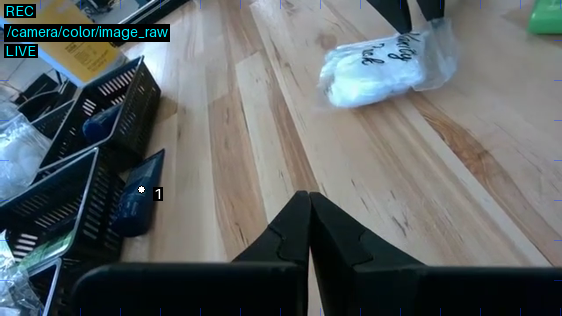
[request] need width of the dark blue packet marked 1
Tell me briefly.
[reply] About 3.3 cm, judging by the image.
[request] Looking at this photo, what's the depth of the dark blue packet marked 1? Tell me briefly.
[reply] Maybe 27.0 cm.
